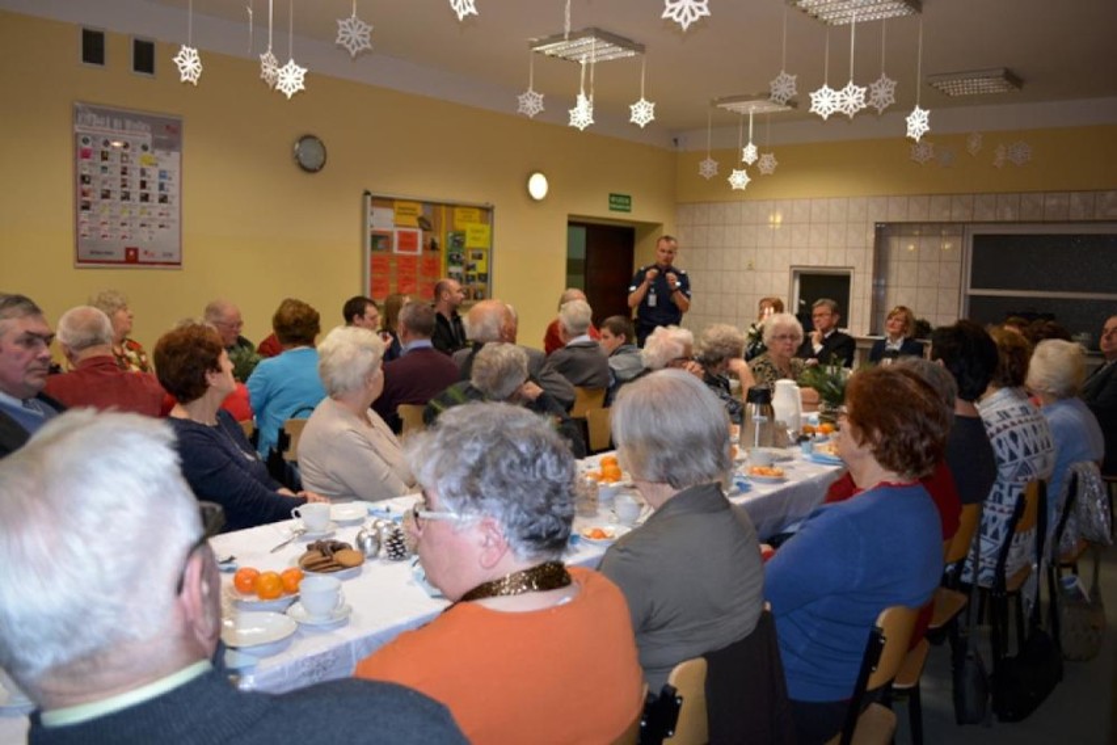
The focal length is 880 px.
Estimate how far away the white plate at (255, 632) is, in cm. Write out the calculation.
Opposite edges: (221, 630), (297, 628)
True size ≈ 16.1 cm
Size in the image = sqrt((297 - 221)^2 + (630 - 628)^2) = 76 px
Distance = focal length * true size / size in the image = 880 * 16.1 / 76 = 186.4 cm
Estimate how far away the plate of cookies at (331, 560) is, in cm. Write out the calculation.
Opposite edges: (301, 555), (365, 561)
True size ≈ 16.9 cm
Size in the image = sqrt((365 - 301)^2 + (561 - 555)^2) = 64 px
Distance = focal length * true size / size in the image = 880 * 16.9 / 64 = 232.4 cm
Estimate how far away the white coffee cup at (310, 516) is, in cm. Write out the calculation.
Opposite edges: (293, 516), (331, 516)
True size ≈ 11.2 cm
Size in the image = 331 - 293 = 38 px
Distance = focal length * true size / size in the image = 880 * 11.2 / 38 = 259.4 cm
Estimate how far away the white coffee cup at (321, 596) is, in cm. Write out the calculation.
Opposite edges: (298, 596), (342, 596)
True size ≈ 9.8 cm
Size in the image = 342 - 298 = 44 px
Distance = focal length * true size / size in the image = 880 * 9.8 / 44 = 196.0 cm
